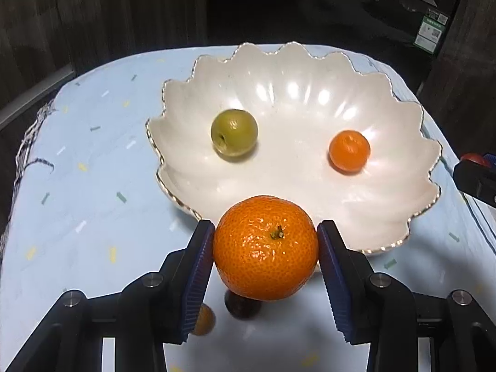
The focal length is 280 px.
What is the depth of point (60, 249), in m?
0.204
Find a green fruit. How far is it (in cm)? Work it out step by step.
Location: (234, 131)
Edges: (234, 109), (234, 157)
Size in the image = 157 - 109 = 48 px
Actual size ≈ 4.8 cm
Depth = focal length × actual size / size in the image = 280 × 4.8 / 48 = 28.0 cm
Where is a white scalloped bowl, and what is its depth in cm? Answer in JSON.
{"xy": [300, 98], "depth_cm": 35.4}
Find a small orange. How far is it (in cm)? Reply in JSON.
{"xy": [265, 241], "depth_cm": 9.8}
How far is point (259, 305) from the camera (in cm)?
19.4
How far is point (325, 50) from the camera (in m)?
0.469
